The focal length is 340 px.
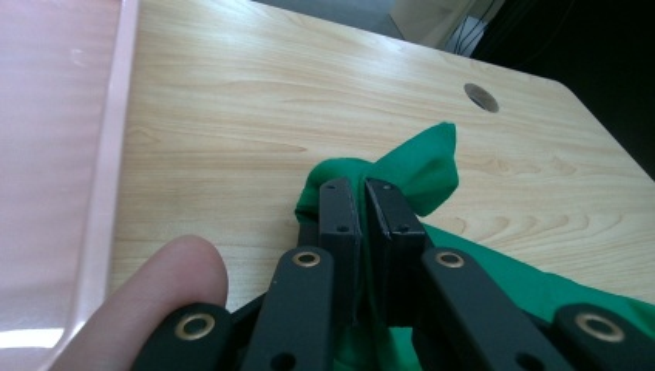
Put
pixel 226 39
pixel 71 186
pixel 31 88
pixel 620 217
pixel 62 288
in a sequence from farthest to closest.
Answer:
1. pixel 620 217
2. pixel 226 39
3. pixel 31 88
4. pixel 71 186
5. pixel 62 288

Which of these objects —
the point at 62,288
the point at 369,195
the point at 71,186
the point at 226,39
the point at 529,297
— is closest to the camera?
the point at 369,195

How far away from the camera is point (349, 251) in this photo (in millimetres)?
81

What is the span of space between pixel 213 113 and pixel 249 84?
45mm

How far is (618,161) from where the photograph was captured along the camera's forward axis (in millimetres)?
436

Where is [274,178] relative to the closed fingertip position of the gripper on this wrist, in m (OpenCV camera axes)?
(-0.043, -0.012, 0.095)

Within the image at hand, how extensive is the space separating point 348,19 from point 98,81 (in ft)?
6.17

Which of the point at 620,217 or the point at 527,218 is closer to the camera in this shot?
the point at 527,218

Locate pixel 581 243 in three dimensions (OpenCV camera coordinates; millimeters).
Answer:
(226, 51, 295)

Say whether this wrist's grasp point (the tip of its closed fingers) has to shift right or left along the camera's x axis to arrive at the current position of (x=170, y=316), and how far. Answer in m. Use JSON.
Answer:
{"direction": "left", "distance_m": 0.038}

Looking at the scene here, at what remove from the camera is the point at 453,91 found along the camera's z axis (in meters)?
0.38

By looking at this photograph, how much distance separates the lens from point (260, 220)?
18.8 cm

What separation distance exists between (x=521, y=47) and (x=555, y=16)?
0.13 m

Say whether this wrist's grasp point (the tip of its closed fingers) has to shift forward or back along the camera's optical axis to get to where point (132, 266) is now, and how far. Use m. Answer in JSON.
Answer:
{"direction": "forward", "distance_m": 0.036}

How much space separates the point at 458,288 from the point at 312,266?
0.03 meters

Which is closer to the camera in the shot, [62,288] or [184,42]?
[62,288]

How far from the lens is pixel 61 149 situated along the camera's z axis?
0.550 ft

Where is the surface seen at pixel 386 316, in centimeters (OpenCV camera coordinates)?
(1.5, 3.2, 8.3)

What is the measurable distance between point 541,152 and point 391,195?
0.35m

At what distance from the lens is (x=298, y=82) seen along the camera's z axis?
0.28 m

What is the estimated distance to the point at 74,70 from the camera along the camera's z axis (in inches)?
7.78

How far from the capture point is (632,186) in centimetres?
40.8

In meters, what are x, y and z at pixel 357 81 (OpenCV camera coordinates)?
(0.028, -0.097, 0.311)

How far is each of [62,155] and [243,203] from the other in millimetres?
91

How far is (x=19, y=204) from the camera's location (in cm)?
14.6

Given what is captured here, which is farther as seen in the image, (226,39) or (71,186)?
(226,39)

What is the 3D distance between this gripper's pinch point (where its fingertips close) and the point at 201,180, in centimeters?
11.0
